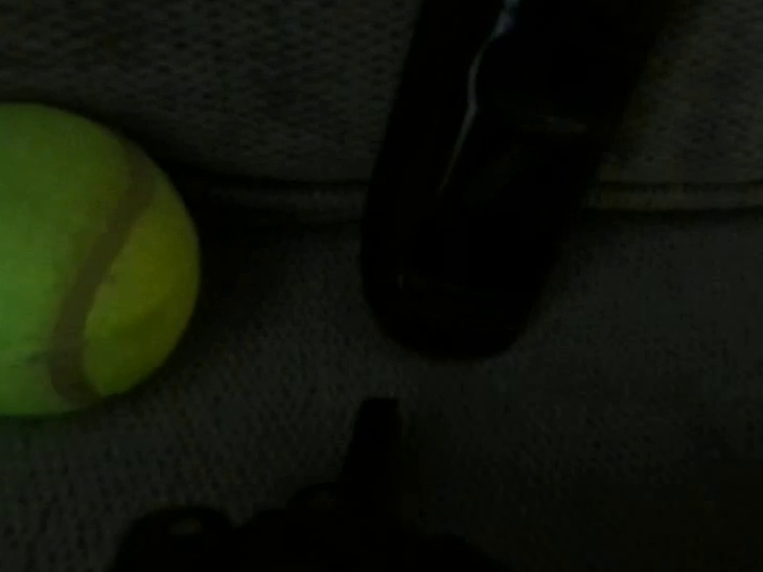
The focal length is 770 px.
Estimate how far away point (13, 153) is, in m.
0.14
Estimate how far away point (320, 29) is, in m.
0.15
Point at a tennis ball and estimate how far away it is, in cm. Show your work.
Location: (18, 251)
Edges: (17, 104), (17, 414)
Size in pixels = 414 - 104 = 310 px
True size: about 5.7 cm
Depth = focal length * true size / size in pixels = 770 * 5.7 / 310 = 14.2 cm
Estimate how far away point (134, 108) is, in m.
0.15
